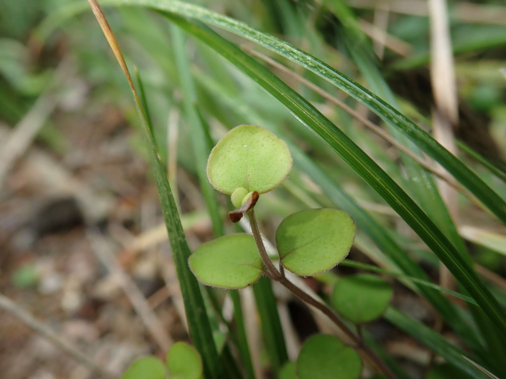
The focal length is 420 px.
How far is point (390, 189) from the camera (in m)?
0.05
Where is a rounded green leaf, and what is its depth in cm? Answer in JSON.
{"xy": [248, 160], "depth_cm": 4.0}
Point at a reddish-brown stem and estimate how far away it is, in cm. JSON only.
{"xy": [261, 245], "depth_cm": 4.2}
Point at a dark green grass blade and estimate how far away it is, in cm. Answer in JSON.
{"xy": [173, 232], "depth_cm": 5.0}
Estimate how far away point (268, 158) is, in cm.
4.0
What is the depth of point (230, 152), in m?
0.04
